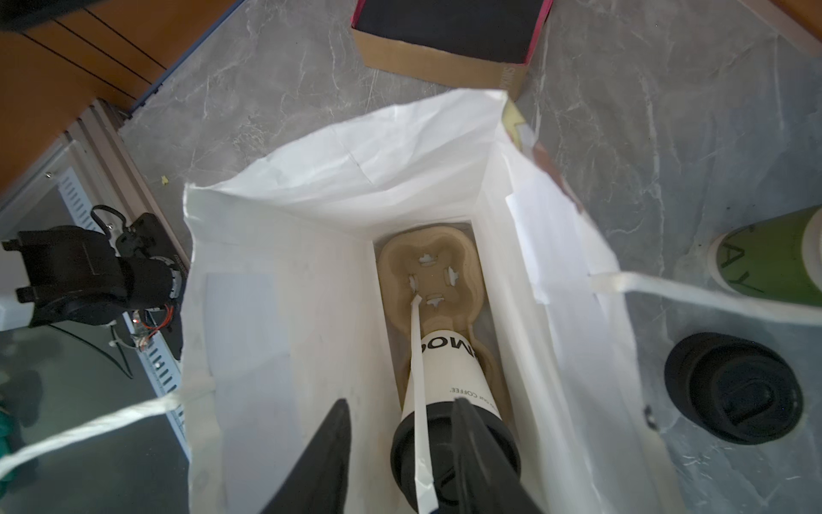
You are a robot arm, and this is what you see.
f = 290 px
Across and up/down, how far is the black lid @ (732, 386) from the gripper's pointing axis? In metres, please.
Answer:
0.293 m right, 0.128 m down
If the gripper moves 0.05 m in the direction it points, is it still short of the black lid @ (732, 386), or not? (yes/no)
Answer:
yes
